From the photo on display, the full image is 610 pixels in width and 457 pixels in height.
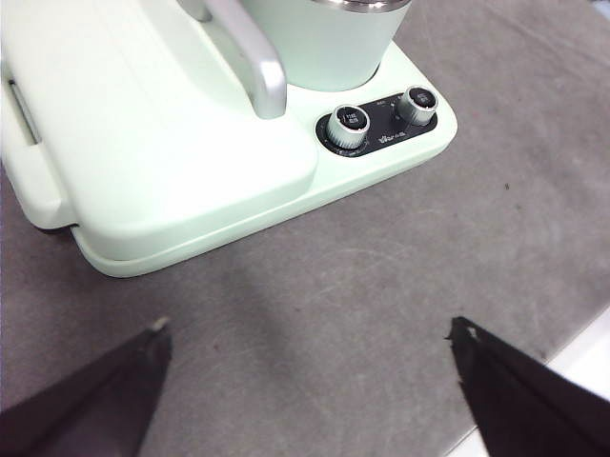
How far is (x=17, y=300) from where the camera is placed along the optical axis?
293 mm

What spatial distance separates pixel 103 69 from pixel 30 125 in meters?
0.06

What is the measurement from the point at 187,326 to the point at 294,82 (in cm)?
22.7

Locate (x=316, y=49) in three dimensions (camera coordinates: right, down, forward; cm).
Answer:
(0.4, -14.7, 35.4)

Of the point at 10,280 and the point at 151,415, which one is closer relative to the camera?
the point at 151,415

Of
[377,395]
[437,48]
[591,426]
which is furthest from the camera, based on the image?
[437,48]

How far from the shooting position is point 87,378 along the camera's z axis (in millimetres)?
90

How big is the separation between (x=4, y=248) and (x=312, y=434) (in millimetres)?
253

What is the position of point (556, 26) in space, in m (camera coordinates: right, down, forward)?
(0.398, -0.332, 0.708)

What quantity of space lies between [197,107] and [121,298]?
14.7cm

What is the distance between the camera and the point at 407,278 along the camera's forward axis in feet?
1.26

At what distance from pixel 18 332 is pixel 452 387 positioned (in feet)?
1.03

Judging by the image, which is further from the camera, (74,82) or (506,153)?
(506,153)

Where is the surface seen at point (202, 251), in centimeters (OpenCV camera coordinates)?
(-7.9, 1.7, 31.1)

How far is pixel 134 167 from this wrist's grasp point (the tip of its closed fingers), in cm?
19.3

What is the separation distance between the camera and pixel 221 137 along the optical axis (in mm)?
295

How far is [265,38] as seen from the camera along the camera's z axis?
30.1 centimetres

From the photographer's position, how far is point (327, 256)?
1.227 feet

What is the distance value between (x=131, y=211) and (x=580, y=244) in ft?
1.47

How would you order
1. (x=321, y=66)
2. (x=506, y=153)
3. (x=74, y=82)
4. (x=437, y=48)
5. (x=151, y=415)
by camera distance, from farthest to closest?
(x=437, y=48), (x=506, y=153), (x=321, y=66), (x=74, y=82), (x=151, y=415)

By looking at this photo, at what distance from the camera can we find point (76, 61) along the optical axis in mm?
297

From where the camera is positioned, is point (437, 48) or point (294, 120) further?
point (437, 48)

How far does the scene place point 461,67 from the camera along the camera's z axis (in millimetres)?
577

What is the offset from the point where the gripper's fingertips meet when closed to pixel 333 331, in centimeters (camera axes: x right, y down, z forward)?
(1.5, 5.2, 21.8)

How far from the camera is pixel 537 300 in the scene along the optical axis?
0.41 meters

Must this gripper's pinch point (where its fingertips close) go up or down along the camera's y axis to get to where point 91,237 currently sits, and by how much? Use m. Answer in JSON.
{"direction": "up", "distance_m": 0.025}

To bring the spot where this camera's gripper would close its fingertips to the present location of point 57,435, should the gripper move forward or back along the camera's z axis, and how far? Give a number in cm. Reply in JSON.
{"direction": "back", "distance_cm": 4.7}
